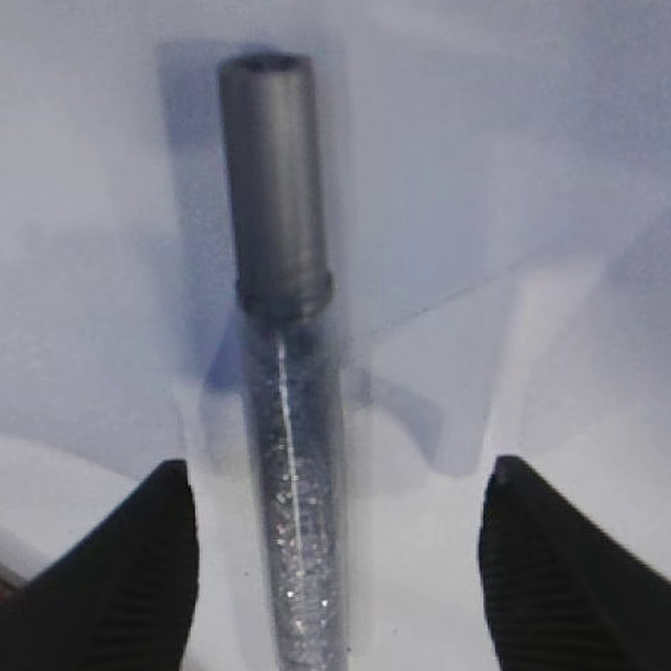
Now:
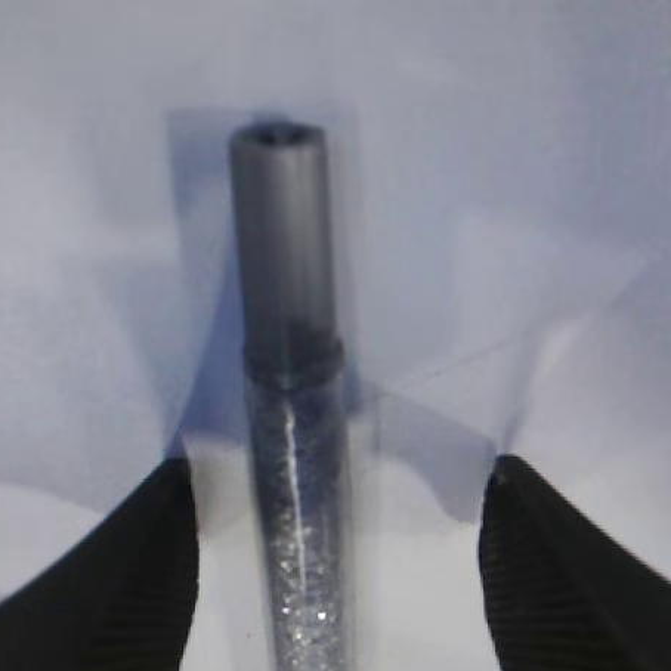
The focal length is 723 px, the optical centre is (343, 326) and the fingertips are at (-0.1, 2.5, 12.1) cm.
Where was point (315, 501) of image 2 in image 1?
[307, 432]
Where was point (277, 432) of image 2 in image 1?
[268, 362]
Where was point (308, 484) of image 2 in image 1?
[299, 414]
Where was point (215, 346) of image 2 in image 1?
[208, 280]
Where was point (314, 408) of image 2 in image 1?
[304, 339]
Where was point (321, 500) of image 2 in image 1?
[313, 431]
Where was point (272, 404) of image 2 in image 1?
[264, 334]
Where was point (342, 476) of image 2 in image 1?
[333, 408]
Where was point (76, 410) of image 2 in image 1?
[75, 347]
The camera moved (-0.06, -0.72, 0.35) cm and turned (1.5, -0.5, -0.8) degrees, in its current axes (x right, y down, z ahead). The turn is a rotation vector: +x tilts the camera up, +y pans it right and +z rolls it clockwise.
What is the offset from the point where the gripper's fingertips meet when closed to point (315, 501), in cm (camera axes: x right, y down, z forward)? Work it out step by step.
Match in image 1: (307, 432)
Lens distortion: small
Corrected for the turn = (307, 432) rotated by (-1.5, 0.5, 0.8) degrees = (312, 451)
Disparity in y = 451 - 501 = -50 px
Pixels from centre = 451 - 326 = 125 px
Depth = (focal length * move down - pixels from centre * move ahead) / disparity = (723 * (-0.72) - 125 * 0.35) / (-50) = (-520.56 - 43.75) / (-50) = -564.31 / (-50) = 11.3 cm
Right of the camera = (x - centre x) * depth / focal length = (315 - 343) * 11.3 / 723 = -0.4 cm
Down from the camera = (y - centre y) * depth / focal length = (501 - 326) * 11.3 / 723 = 2.7 cm
From the fingertips = (right, down, depth) - fingertips = (-0.4, 2.7, 11.3) - (-0.1, 2.5, 12.1) = (-0.3, 0.2, -0.8) cm
Between the fingers? yes
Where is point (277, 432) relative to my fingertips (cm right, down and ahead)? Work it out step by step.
Match in image 1: (268, 362)
Lens distortion: small
Corrected for the turn = (268, 362) rotated by (-1.5, 0.5, 0.8) degrees = (274, 380)
Disparity in y = 380 - 432 = -52 px
Pixels from centre = 380 - 326 = 54 px
Depth = (focal length * move down - pixels from centre * move ahead) / disparity = (723 * (-0.72) - 54 * 0.35) / (-52) = (-520.56 - 18.9) / (-52) = -539.46 / (-52) = 10.4 cm
Right of the camera = (x - centre x) * depth / focal length = (277 - 343) * 10.4 / 723 = -0.9 cm
Down from the camera = (y - centre y) * depth / focal length = (432 - 326) * 10.4 / 723 = 1.5 cm
From the fingertips = (right, down, depth) - fingertips = (-0.9, 1.5, 10.4) - (-0.1, 2.5, 12.1) = (-0.8, -1.0, -1.7) cm
Between the fingers? maybe
